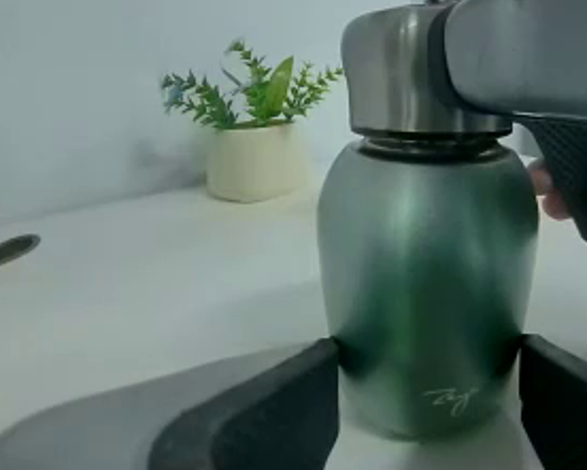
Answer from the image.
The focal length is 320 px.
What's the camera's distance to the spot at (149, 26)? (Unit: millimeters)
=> 371 mm
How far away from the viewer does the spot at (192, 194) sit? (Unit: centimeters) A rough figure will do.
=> 42 cm
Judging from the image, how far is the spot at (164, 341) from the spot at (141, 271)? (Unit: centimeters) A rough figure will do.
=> 9 cm
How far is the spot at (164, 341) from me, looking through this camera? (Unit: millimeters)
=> 190 mm
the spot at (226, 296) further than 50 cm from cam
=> no
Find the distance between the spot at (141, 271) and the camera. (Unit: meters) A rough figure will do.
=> 0.26 m
